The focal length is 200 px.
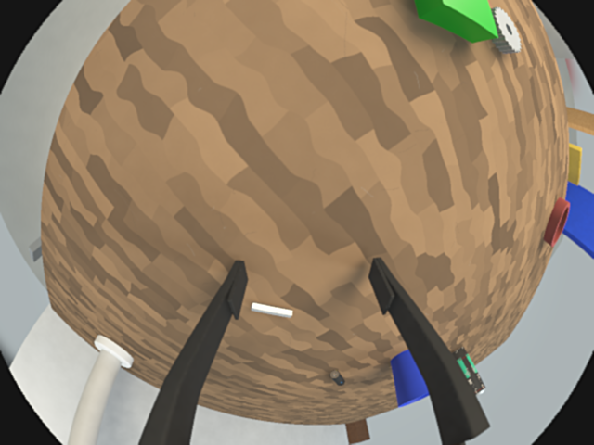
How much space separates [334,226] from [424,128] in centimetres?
8.5

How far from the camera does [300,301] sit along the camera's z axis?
0.15m

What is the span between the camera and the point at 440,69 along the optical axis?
0.251 feet

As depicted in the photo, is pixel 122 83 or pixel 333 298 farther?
pixel 333 298

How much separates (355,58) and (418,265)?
6.16 inches

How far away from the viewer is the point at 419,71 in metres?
0.08

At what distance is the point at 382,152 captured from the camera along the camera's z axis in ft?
0.34

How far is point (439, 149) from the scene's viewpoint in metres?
0.10

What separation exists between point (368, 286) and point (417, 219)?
2.60 inches

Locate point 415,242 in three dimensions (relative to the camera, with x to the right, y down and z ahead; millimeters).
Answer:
(89, 15, 133)

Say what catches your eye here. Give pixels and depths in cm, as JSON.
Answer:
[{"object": "can", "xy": [468, 368], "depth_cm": 23.0}, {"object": "cup", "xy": [407, 379], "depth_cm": 18.5}, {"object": "battery", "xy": [337, 377], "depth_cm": 21.8}]

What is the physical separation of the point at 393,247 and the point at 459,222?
67 mm

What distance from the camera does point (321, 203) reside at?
11.5cm

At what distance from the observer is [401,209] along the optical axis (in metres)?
0.12

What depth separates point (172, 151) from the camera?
0.311ft

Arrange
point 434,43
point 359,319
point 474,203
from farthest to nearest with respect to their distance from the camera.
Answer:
point 359,319 > point 474,203 > point 434,43

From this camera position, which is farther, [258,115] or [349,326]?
[349,326]

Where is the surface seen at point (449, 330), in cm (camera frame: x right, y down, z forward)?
(24.5, 17.4, 22.4)
